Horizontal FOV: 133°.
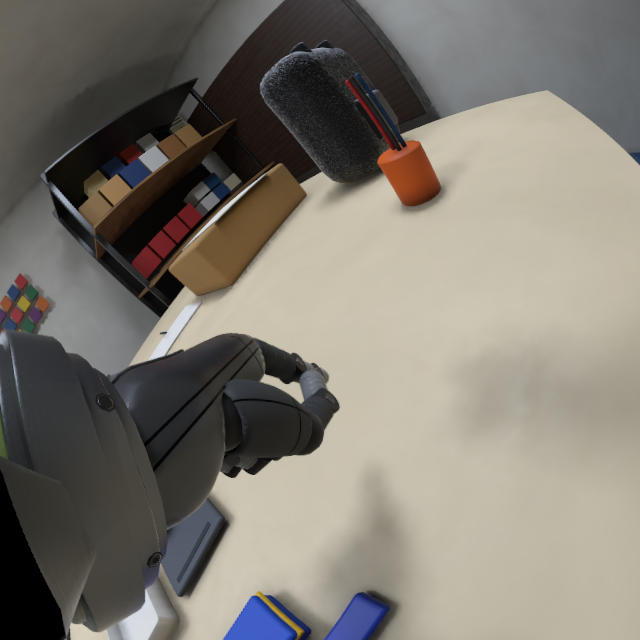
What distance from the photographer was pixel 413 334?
28.3 cm

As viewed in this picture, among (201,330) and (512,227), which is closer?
(512,227)

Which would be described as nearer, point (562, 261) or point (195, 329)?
point (562, 261)

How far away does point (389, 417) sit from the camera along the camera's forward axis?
237 mm

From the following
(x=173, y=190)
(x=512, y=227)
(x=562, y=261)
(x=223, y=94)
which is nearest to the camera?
(x=562, y=261)

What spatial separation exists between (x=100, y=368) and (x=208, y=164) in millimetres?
2852

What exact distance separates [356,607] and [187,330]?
896 millimetres

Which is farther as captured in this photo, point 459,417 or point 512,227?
point 512,227

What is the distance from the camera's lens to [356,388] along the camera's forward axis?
0.28 metres

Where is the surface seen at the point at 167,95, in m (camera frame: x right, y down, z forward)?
(-1.357, -1.998, 1.596)

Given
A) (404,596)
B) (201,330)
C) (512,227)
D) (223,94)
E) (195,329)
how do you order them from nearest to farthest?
(404,596) < (512,227) < (201,330) < (195,329) < (223,94)

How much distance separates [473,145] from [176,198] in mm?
3012

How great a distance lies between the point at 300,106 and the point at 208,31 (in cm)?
289.1

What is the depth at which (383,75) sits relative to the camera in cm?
130.6

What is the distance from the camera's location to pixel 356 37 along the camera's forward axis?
111.4 centimetres

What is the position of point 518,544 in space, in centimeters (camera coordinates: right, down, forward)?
(12.9, 14.6, 10.2)

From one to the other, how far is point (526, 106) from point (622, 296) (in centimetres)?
76.7

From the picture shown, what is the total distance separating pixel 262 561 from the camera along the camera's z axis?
196 mm

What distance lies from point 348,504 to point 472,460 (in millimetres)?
110

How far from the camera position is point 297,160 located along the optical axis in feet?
7.37

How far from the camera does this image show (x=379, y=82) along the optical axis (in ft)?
4.47

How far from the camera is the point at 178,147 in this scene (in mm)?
1885

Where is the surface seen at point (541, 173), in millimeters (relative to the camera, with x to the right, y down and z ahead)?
(352, -233, 292)
